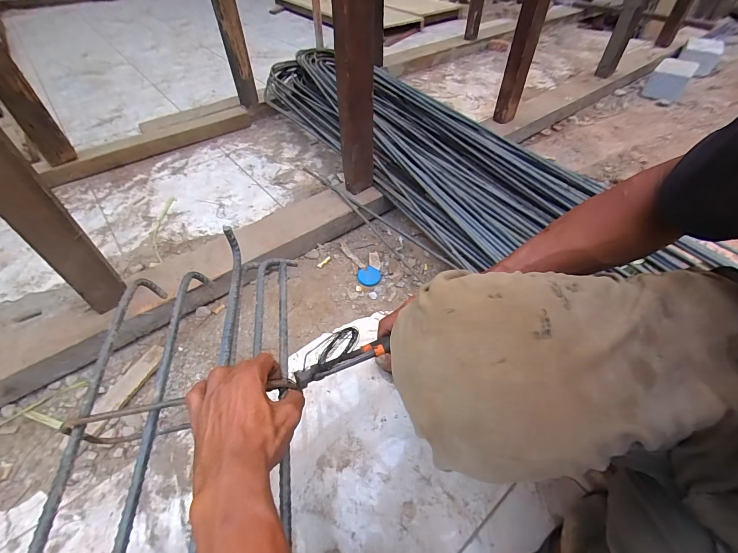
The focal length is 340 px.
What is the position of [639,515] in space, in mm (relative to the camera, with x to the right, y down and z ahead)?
(204, 180, 253)

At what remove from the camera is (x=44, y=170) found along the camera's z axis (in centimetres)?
93.8

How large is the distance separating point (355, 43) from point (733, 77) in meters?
1.936

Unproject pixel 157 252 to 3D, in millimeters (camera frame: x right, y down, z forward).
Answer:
(-512, -57, 810)

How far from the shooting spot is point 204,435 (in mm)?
295

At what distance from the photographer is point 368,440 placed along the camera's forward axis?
544mm

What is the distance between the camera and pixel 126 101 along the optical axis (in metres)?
1.313

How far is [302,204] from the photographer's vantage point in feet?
2.738

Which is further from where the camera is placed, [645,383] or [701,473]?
[701,473]

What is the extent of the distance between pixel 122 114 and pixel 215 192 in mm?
666

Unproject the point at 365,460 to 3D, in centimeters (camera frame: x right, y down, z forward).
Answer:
(-0.5, 28.8, 52.3)

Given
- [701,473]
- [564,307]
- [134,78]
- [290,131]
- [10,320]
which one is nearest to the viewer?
[564,307]

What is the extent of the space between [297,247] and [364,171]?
25.4 centimetres

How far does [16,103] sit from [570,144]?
158.9 cm

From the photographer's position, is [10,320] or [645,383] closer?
[645,383]

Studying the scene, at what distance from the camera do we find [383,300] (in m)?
0.739

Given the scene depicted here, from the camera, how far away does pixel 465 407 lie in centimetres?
15.9

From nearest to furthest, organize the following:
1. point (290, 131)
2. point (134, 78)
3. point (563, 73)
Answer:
point (290, 131) → point (134, 78) → point (563, 73)

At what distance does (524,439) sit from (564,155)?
122.0 cm

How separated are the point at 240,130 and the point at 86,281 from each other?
30.88 inches

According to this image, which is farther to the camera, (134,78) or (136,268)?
(134,78)

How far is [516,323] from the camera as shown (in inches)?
6.56

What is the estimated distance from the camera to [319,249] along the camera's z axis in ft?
2.694
